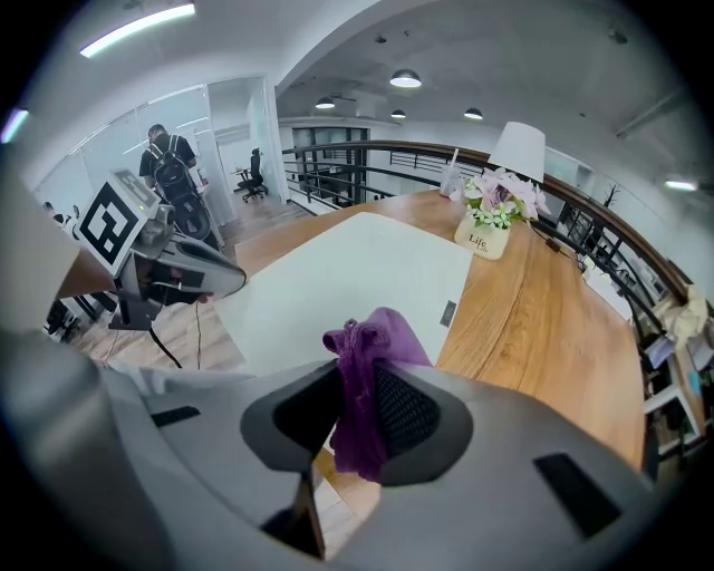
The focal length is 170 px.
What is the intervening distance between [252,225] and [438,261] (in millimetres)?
2981

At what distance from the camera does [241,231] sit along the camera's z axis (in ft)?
7.431

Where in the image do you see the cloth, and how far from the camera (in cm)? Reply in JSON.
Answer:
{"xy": [373, 346], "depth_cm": 10.5}

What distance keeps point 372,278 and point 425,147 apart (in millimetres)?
1096

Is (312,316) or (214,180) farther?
(214,180)

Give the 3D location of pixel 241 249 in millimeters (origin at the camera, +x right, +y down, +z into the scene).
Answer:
(-305, -80, 379)

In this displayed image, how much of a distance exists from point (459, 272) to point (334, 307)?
0.175 m

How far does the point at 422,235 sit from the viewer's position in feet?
0.929

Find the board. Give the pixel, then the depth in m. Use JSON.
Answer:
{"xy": [346, 279], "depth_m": 0.208}

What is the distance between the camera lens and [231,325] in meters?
0.156

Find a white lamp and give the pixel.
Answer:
[519, 149]

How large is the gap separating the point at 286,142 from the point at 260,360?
6.124 metres

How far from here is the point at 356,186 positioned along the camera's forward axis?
1.549m

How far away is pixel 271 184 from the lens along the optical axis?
3.164m

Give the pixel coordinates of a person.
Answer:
(167, 157)

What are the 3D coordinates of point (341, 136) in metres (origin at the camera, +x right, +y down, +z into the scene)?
(-0.637, -5.103, 4.906)

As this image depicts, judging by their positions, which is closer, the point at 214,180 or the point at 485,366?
the point at 485,366

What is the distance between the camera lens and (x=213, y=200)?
7.082 feet

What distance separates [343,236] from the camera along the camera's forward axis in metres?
0.282

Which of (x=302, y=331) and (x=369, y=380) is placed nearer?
(x=369, y=380)

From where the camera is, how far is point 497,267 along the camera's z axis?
31.4cm
